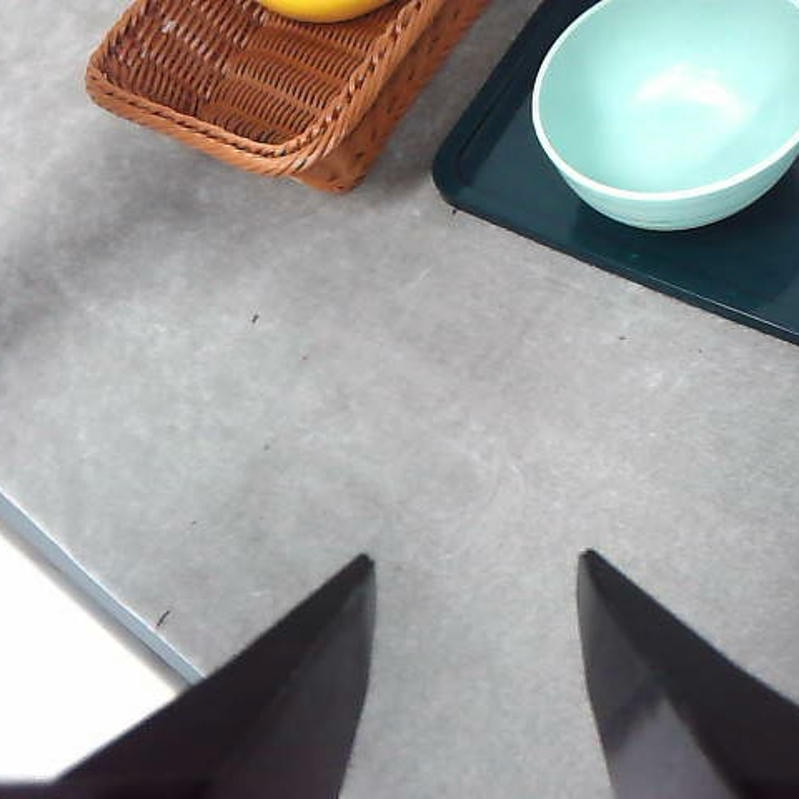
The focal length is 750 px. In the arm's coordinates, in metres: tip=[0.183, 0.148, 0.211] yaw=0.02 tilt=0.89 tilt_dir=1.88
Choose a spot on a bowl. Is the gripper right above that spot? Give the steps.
Bowl: at (683, 102)
Spot straight below the gripper: (638, 693)
Offset right in the image ≈ 0.048 m
Offset up in the image ≈ 0.266 m
Image right, in the arm's axes = (cos(yaw), sin(yaw)) = (cos(0.02), sin(0.02)) = (1.000, 0.020)
Image up, in the arm's axes = (-sin(yaw), cos(yaw)) = (-0.020, 1.000)
Move = offset right · image right + offset up · image up = 0.048 · (1.000, 0.020) + 0.266 · (-0.020, 1.000) = (0.043, 0.267) m
New position = tip + move = (0.183, 0.148) + (0.043, 0.267) = (0.226, 0.415) m
Distance to move = √(0.043² + 0.267²) = 0.270 m
Lined up (within 0.02 m)? 0.270 ≥ 0.02, so no
